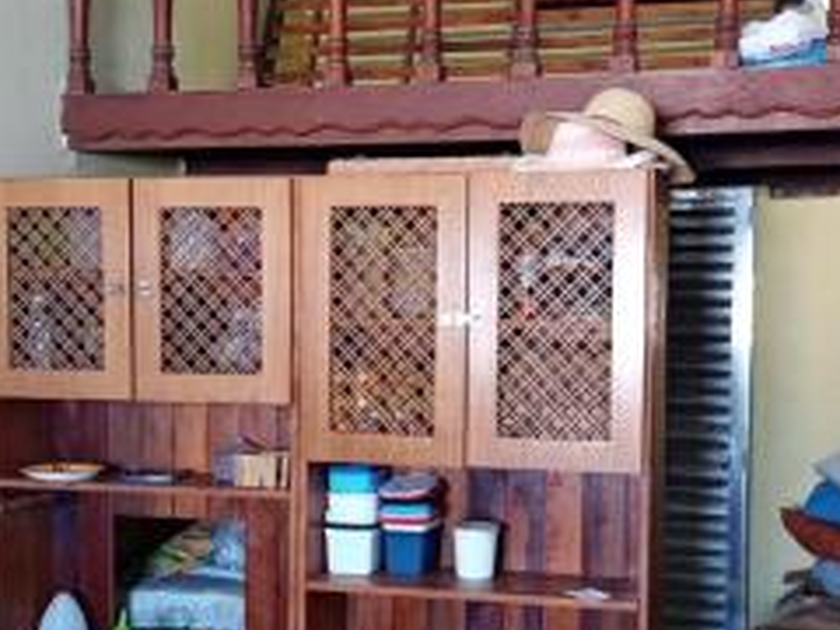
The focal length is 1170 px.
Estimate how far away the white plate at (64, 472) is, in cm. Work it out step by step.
Opposite edges: (21, 472), (104, 472)
Actual size ≈ 19.6 cm
Size in the image = 104 − 21 = 83 px
Depth = focal length × actual size / size in the image = 1170 × 19.6 / 83 = 276.3 cm
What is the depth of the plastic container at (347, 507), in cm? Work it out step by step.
Opposite edges: (324, 509), (379, 510)
Actual size ≈ 12.3 cm
Size in the image = √((379 − 324)² + (510 − 509)²) = 55 px
Depth = focal length × actual size / size in the image = 1170 × 12.3 / 55 = 261.7 cm
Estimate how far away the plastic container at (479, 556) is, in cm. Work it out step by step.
Opposite edges: (476, 520), (476, 585)
Actual size ≈ 14.5 cm
Size in the image = 585 − 520 = 65 px
Depth = focal length × actual size / size in the image = 1170 × 14.5 / 65 = 261.0 cm
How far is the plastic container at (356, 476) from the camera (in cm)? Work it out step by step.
Opposite edges: (326, 478), (385, 478)
Actual size ≈ 13.3 cm
Size in the image = 385 − 326 = 59 px
Depth = focal length × actual size / size in the image = 1170 × 13.3 / 59 = 263.7 cm
